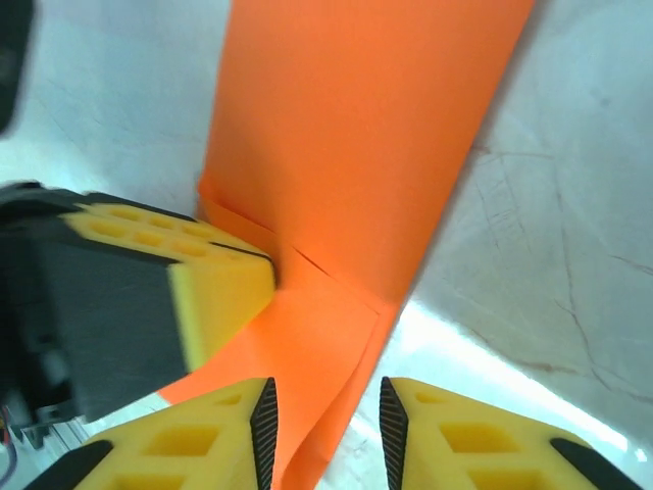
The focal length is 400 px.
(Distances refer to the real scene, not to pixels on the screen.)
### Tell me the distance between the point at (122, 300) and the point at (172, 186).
7.7 centimetres

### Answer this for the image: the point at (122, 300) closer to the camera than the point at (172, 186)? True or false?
True

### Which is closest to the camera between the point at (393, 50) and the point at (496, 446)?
The point at (496, 446)

